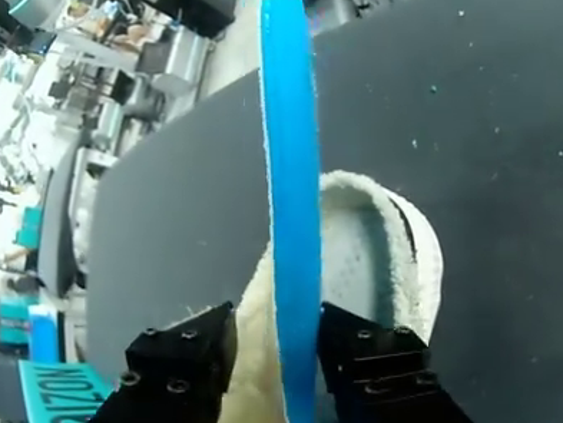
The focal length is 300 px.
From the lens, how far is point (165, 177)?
345 mm

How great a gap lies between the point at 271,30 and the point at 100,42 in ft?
7.405

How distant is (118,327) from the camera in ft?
1.252

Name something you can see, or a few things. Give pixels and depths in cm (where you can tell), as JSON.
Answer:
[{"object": "blue-edged insole", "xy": [292, 277], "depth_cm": 7.9}, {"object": "fleecy shoe", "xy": [384, 263]}]

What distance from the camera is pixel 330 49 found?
21.3 centimetres

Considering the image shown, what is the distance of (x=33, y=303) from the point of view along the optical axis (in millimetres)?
1340

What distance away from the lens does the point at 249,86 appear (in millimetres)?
270

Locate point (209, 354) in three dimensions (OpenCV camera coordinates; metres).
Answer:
(-0.019, 0.039, 0.074)

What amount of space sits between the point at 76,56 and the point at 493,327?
2.229 m

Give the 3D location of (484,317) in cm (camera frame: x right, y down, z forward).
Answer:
(9.9, 5.3, 11.7)

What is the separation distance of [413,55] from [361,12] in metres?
0.766

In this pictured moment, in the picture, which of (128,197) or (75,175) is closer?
(128,197)

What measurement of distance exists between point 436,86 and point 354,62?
0.067m

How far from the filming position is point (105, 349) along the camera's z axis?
1.353 ft

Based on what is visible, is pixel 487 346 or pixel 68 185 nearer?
pixel 487 346

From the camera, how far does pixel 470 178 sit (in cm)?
13.4

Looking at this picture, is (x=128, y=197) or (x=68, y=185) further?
(x=68, y=185)

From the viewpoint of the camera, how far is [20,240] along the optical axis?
6.255 ft
